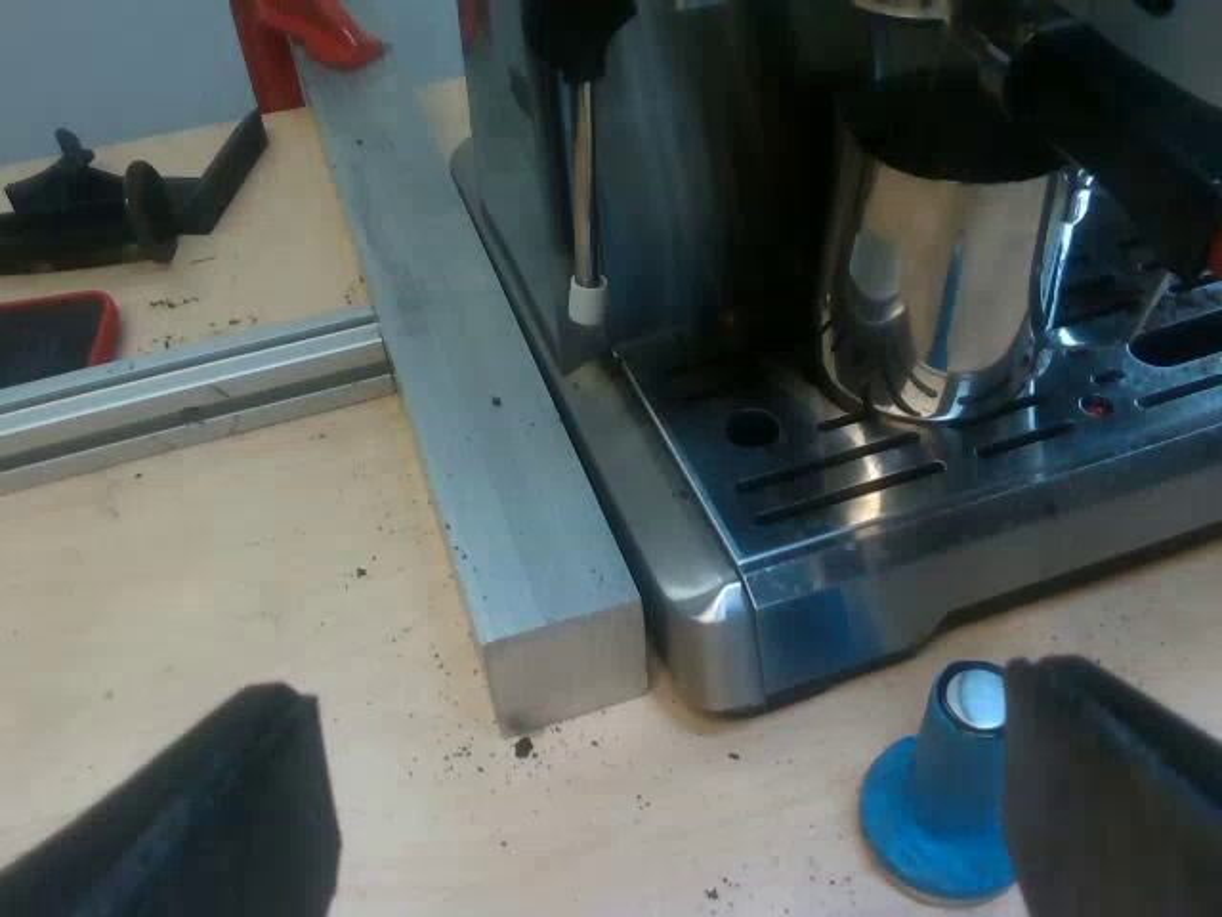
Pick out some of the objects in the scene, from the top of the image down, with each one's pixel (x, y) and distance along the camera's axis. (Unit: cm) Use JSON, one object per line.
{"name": "black portafilter", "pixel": [1156, 148], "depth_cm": 24.2}
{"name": "black clamp", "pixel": [73, 213], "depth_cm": 57.4}
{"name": "silver espresso machine", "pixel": [860, 331], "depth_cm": 38.4}
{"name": "metal rectangular bar", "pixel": [98, 421], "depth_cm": 46.9}
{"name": "metal rectangular bar", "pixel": [552, 600], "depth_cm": 35.4}
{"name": "blue coffee tamper", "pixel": [932, 801], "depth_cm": 32.2}

